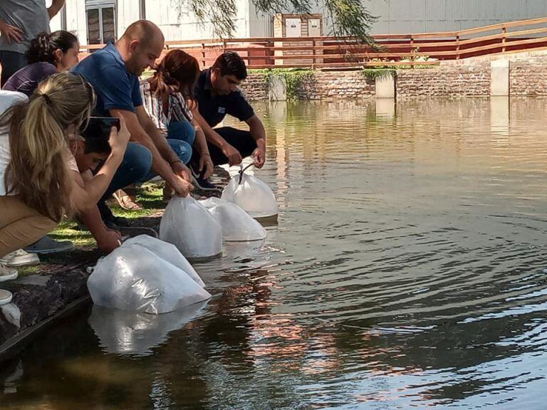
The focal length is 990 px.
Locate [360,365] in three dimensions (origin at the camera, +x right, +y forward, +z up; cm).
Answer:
(31, 361, -58)

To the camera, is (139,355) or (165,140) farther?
(165,140)

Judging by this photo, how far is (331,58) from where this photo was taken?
29500 millimetres

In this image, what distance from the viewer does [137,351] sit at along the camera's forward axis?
3836 mm

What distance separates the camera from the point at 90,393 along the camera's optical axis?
339cm

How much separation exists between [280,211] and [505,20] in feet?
88.8

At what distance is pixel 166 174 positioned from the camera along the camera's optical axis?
5.38m

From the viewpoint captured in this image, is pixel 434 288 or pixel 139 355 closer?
pixel 139 355

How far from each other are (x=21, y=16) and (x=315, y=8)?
24.2 metres

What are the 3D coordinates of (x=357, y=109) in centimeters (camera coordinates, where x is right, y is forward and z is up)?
(182, 2166, 209)

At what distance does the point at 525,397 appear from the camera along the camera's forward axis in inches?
128

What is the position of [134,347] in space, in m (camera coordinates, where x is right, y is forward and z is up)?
(-0.54, 3.88, -0.56)

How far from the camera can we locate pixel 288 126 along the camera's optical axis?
1664 cm

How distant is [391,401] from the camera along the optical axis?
324cm

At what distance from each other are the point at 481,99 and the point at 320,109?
4652mm

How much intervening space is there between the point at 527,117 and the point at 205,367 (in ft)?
45.9

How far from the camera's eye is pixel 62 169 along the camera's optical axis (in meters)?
3.67

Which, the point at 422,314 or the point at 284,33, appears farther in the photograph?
the point at 284,33

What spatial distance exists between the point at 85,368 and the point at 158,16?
92.7ft

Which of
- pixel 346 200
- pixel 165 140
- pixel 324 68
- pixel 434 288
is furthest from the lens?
pixel 324 68

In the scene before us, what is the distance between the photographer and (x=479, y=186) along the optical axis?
26.1ft

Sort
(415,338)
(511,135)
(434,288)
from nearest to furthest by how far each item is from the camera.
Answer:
(415,338), (434,288), (511,135)

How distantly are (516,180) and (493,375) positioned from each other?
506 centimetres
